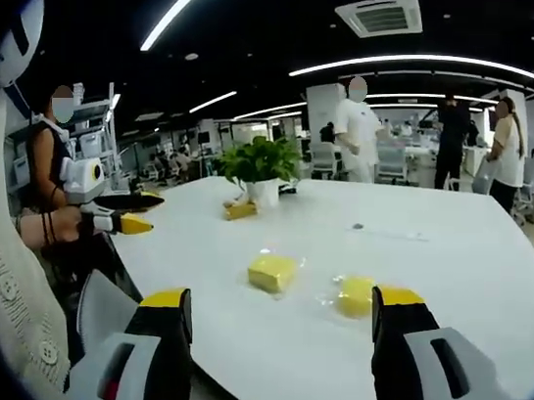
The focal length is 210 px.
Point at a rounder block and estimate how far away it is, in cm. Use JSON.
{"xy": [356, 295], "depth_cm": 32.4}
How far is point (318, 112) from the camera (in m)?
5.127
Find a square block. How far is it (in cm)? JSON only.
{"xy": [272, 272], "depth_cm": 41.9}
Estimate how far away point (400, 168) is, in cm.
276.4
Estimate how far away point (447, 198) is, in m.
0.772
